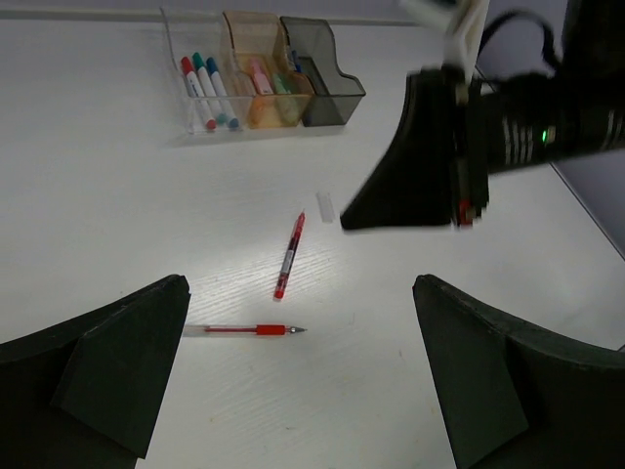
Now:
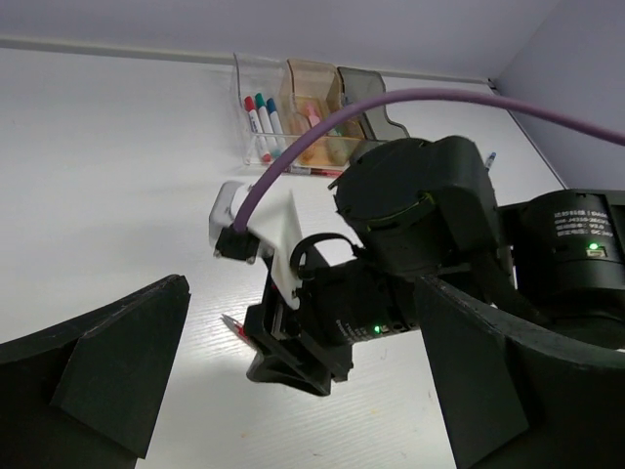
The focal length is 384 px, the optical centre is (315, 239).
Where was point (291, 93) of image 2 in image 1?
[231, 49]
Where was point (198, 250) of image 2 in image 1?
[144, 232]
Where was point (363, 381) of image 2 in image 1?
[333, 348]
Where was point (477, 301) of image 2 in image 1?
on the gripper
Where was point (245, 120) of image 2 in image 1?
[183, 84]
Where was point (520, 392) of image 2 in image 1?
on the gripper
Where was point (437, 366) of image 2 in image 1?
on the gripper
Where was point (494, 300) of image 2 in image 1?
moved
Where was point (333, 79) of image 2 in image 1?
[277, 31]
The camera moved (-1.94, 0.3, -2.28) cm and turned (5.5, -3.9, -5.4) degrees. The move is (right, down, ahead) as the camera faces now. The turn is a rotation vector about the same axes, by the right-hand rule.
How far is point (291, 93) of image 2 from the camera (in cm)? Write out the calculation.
In image 1: (231, 49)
Lens distortion: small
With the camera's turn undone = (231, 49) rotated by (-5.5, 3.9, 5.4) degrees = (276, 89)
Disparity in x = 276 - 291 = -15 px
Pixels from centre = 276 - 315 = -39 px
Depth = (focal length * move right - pixels from centre * move ahead) / disparity = (384 * (-1.94) - (-39) * (-2.28)) / (-15) = (-744.96 - 88.92) / (-15) = -833.88 / (-15) = 55.6 cm
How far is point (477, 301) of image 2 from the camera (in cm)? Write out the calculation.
In image 1: it moves with the camera, so can't triangulate
Estimated depth ~ 11.0 cm
